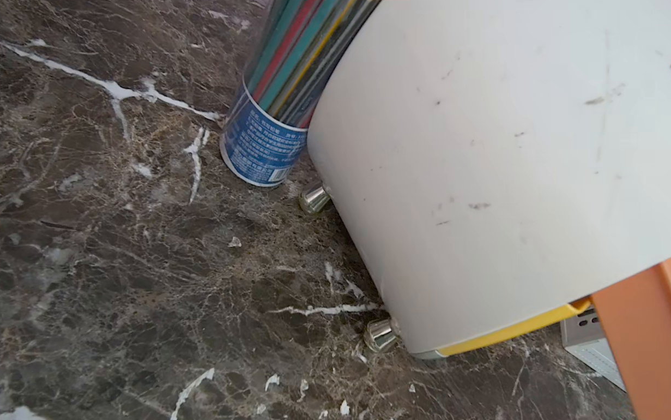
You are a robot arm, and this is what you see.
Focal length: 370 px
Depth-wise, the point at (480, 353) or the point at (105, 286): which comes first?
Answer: The point at (105, 286).
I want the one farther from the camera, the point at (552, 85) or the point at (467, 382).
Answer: The point at (467, 382).
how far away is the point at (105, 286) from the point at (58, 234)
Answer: 4.2cm.
